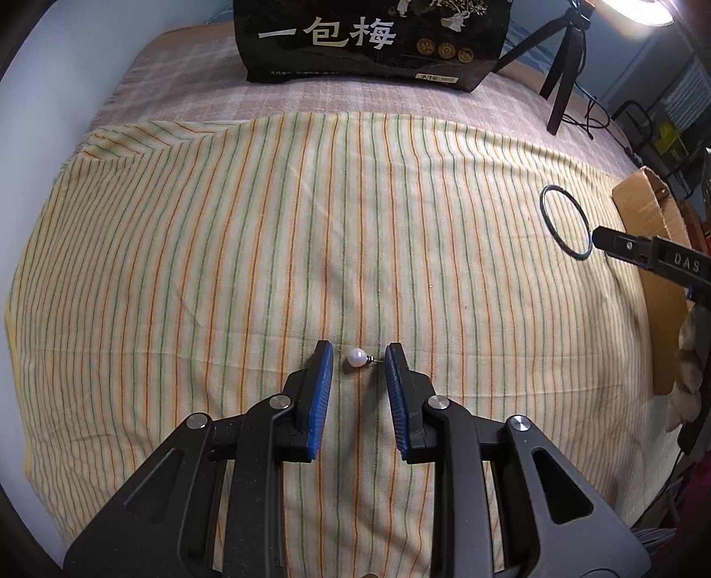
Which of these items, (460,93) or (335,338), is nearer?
(335,338)

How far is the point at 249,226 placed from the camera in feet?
0.449

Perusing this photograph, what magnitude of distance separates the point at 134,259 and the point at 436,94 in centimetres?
27.4

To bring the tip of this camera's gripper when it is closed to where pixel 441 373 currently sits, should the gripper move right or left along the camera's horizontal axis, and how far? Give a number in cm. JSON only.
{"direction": "right", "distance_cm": 4.3}

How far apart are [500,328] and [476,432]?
9.6cm

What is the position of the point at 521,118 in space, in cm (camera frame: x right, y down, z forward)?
(18.2, -17.8, 22.2)

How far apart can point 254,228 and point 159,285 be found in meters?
0.062

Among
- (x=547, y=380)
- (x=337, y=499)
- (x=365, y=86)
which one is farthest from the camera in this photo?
(x=365, y=86)

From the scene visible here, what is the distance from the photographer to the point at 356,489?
105 mm

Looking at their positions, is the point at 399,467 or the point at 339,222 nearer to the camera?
the point at 399,467

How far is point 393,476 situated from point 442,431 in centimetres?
7.1

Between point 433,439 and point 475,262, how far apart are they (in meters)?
0.114

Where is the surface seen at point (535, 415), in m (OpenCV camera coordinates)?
(0.111, 0.084, 0.127)

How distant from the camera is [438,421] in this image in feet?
0.225

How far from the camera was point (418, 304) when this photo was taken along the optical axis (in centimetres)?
13.9

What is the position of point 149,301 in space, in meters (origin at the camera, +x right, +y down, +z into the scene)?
(-0.110, 0.011, 0.115)

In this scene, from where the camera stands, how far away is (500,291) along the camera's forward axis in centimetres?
14.9

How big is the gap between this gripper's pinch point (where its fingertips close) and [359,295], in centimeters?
2.8

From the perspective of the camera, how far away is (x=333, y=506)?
0.101 meters

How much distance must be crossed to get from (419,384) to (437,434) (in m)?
0.023

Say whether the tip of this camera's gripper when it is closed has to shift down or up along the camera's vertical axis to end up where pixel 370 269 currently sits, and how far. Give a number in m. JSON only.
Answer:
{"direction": "up", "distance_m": 0.041}

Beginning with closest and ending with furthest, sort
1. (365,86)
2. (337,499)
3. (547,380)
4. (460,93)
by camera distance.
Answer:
(337,499) → (547,380) → (365,86) → (460,93)

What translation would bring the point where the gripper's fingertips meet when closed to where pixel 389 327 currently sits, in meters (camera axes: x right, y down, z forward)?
(0.016, -0.012, 0.002)

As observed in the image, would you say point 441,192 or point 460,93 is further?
point 460,93

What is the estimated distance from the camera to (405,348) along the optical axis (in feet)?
0.429

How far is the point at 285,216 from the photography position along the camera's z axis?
142 mm

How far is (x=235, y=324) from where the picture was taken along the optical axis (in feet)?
0.397
